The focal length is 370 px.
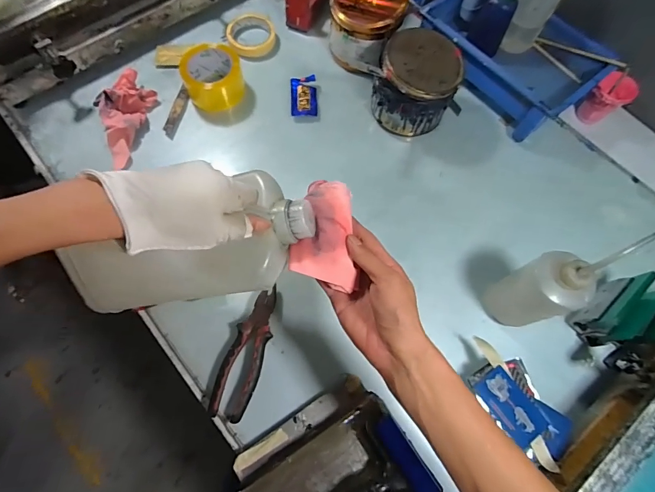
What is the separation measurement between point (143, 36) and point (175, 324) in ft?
1.819

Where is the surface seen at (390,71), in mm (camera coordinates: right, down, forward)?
(97, -274, 587)

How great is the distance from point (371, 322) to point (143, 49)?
0.706m

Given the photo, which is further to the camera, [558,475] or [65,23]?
[65,23]

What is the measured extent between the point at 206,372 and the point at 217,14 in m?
0.702

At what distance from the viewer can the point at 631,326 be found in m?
0.498

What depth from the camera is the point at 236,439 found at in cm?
50.3

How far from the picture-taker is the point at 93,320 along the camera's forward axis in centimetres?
126.1

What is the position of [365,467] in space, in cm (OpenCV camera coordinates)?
(4.5, 26.3, 44.4)

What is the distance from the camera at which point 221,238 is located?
1.125ft

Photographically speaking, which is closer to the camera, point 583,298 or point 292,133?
point 583,298

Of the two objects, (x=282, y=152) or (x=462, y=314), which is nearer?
(x=462, y=314)

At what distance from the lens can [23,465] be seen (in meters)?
1.209

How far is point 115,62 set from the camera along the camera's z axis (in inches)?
28.37

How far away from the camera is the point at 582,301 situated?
436mm

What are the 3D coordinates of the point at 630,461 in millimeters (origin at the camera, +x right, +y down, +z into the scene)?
(318, 226, 396)

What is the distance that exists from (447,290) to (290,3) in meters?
0.610

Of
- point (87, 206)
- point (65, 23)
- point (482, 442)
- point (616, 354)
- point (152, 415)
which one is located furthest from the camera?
point (152, 415)

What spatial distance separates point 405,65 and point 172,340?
55.8 cm

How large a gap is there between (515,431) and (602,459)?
0.290ft

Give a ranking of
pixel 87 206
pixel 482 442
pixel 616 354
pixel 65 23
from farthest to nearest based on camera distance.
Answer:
1. pixel 65 23
2. pixel 616 354
3. pixel 482 442
4. pixel 87 206

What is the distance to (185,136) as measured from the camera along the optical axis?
2.213 ft

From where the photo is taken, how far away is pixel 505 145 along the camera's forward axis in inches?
26.73
